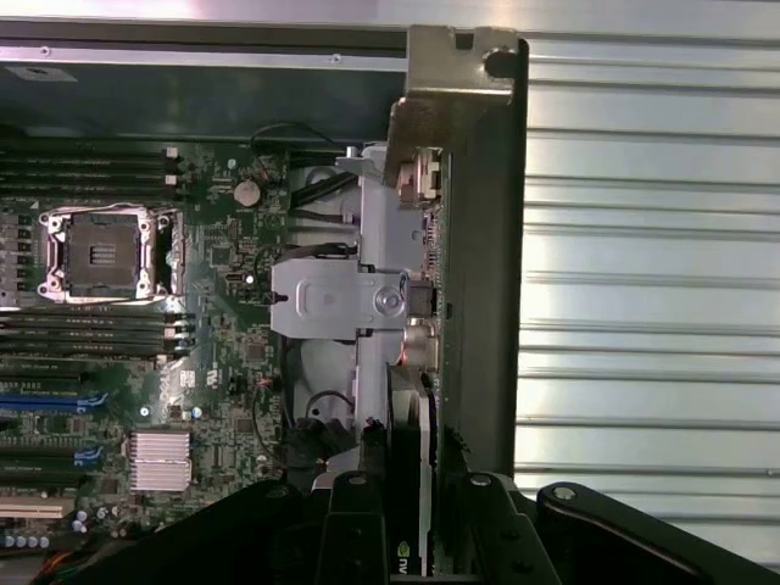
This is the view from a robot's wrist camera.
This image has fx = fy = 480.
Q: What gripper opening do I need for the silver heatsink seen at (161, 468) in mm? Return JSON.
A: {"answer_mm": 46}
Q: Length of the straight line joining the silver heatsink seen at (161, 468) and the motherboard seen at (139, 246) in mm? Return JSON.
A: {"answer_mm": 174}
Q: From this vantage point, how far off is the silver heatsink seen at (161, 468) in mm? Return JSON.
A: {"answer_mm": 371}
